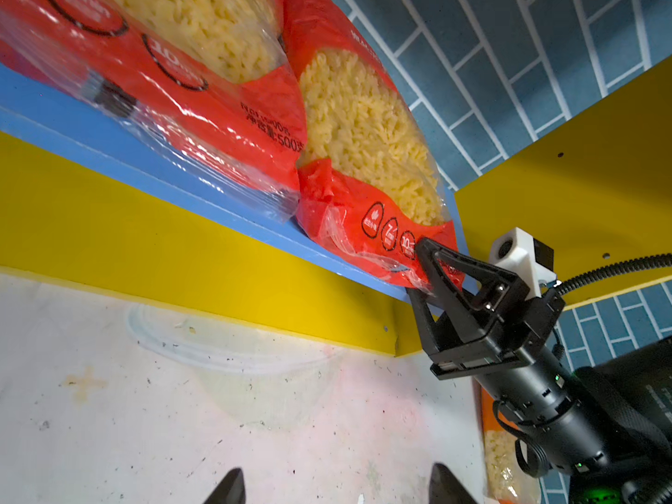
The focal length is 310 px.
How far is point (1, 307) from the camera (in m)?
0.20
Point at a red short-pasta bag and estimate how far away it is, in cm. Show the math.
Position in the image: (370, 207)
Edges: (361, 36), (380, 278)
Apparent size = sqrt((380 - 361)^2 + (278 - 36)^2) = 243 px
Real size: about 16.1 cm
Depth = focal length * real size / apparent size = 310 * 16.1 / 243 = 20.5 cm
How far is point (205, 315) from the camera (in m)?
0.29
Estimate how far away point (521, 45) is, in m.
0.36
